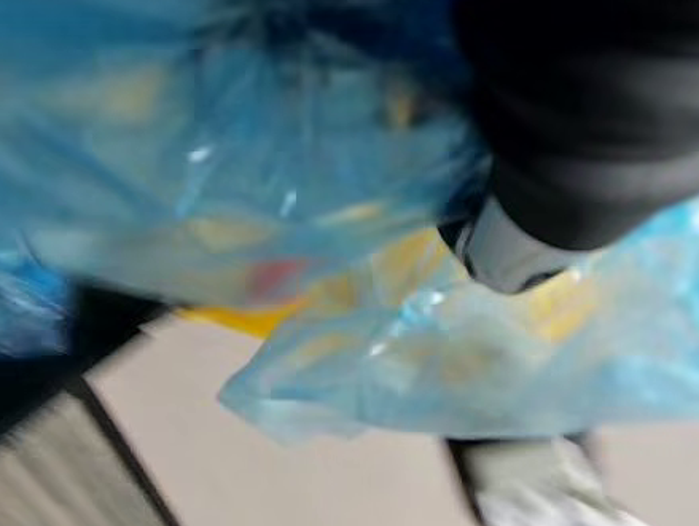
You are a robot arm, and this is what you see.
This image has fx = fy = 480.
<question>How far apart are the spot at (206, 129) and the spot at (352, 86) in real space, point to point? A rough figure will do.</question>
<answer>3 cm</answer>
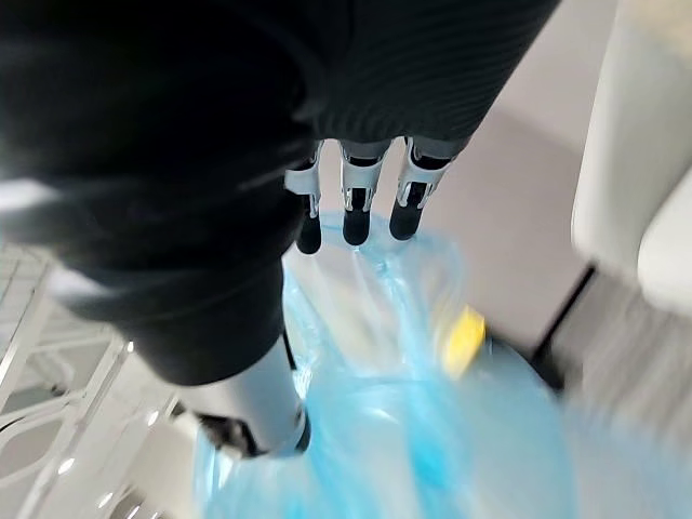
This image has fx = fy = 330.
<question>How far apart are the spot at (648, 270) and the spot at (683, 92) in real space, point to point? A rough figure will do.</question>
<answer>34 cm</answer>
